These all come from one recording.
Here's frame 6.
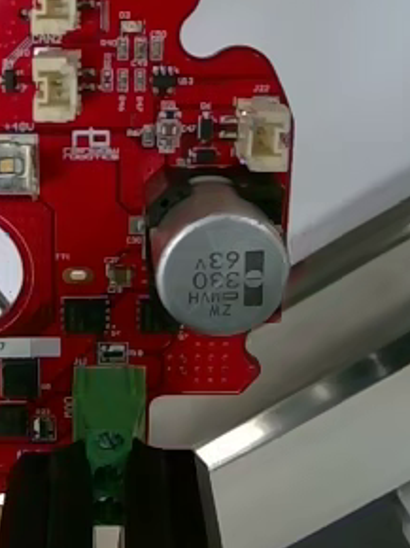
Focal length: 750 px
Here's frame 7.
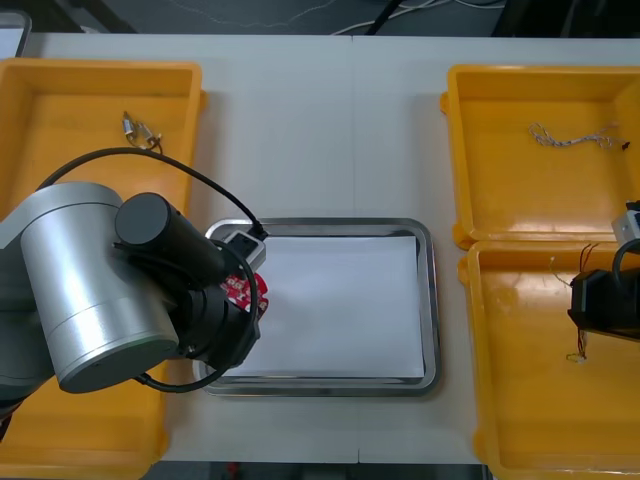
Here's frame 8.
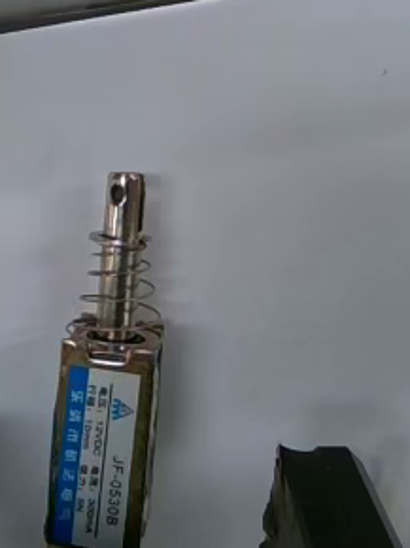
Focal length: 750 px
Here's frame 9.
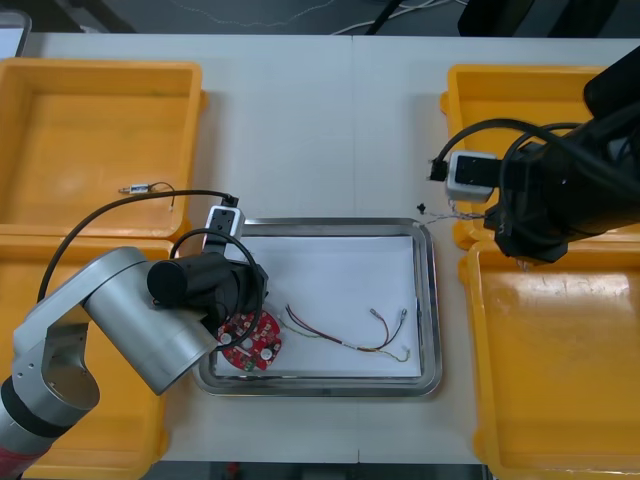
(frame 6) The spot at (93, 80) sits 0.099 meters from the camera.
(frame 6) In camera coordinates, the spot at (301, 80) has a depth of 0.193 meters.
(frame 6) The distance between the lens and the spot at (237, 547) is 0.288 meters.
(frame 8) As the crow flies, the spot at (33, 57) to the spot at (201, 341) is 0.053 meters.
